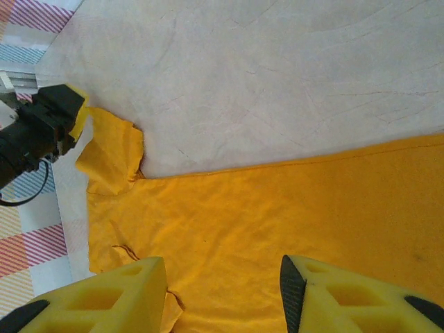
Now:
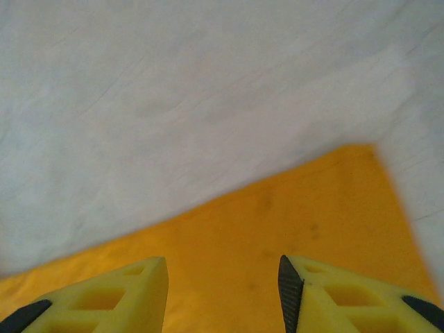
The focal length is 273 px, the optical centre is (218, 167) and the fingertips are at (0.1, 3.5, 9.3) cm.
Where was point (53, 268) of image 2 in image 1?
[192, 180]
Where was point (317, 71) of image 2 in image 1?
out of view
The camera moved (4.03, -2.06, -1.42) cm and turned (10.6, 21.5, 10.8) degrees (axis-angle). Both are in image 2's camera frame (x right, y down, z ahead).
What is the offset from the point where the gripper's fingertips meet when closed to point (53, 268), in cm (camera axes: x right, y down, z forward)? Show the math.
Match in image 1: (192, 180)
Lens distortion: small
Without the rotation = (192, 180) rotated by (-10.6, -21.5, -10.8) degrees = (86, 253)
Disparity in x = 86 - 53 = 33 px
Pixels from centre = 86 - 218 = -132 px
Depth = (focal length · move right - pixels from centre · move ahead) / disparity = (273 · 4.03 - (-132) · (-1.42)) / 33 = (1100.19 - 187.44) / 33 = 912.75 / 33 = 27.7 cm
Right of the camera ≈ -16.9 cm
Down from the camera ≈ 10.3 cm
From the fingertips = (right, down, depth) - fingertips = (-16.9, 10.3, 27.7) - (0.1, 3.5, 9.3) = (-17.0, 6.8, 18.4) cm
Would the fingertips close on that exact spot? no
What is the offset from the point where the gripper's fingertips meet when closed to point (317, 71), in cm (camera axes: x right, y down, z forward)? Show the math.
Match in image 1: out of view, so can't triangulate
Depth by eye ≈ 17.5 cm
Right of the camera = (x - centre x) · depth / focal length = (317 - 218) · 17.5 / 273 = 6.3 cm
Down from the camera = (y - centre y) · depth / focal length = (71 - 167) · 17.5 / 273 = -6.2 cm
From the fingertips = (right, down, depth) - fingertips = (6.3, -6.2, 17.5) - (0.1, 3.5, 9.3) = (6.2, -9.7, 8.2) cm
Would the fingertips close on that exact spot? no
